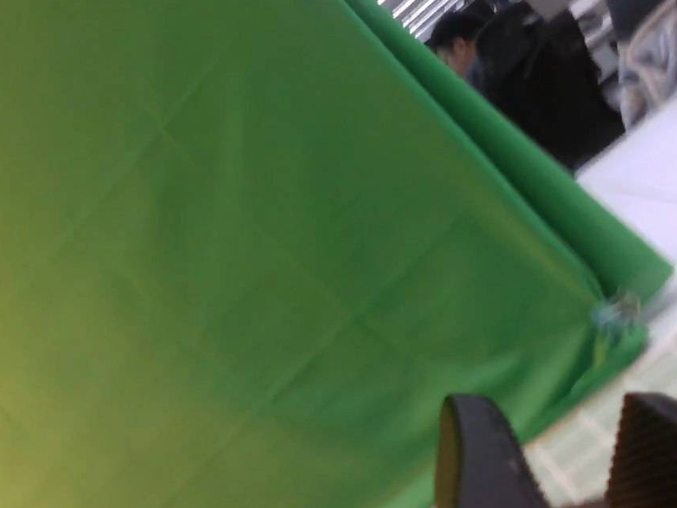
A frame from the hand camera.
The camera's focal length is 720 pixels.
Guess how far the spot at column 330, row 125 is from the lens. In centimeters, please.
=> 67 cm
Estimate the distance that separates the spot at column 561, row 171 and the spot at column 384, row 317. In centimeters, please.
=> 21 cm
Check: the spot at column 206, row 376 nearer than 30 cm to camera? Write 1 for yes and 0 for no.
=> 0
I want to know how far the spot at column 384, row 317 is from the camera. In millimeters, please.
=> 695 mm
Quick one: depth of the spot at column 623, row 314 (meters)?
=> 0.68 m
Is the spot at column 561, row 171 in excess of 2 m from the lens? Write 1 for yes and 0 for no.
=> 0
